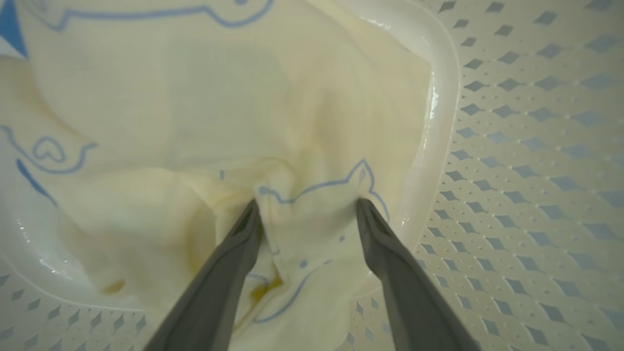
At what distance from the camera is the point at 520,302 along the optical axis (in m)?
0.101

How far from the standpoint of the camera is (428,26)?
0.125m

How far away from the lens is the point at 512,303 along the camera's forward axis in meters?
0.104

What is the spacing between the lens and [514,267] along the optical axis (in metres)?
0.107

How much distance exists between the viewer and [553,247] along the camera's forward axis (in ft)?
0.311

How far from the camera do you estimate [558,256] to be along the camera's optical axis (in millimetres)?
92

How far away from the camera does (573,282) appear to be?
85mm

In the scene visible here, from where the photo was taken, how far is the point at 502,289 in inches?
4.28

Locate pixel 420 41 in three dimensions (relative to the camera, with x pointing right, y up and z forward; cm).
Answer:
(6.1, 7.2, 13.2)

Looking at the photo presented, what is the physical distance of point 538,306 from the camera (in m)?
0.095
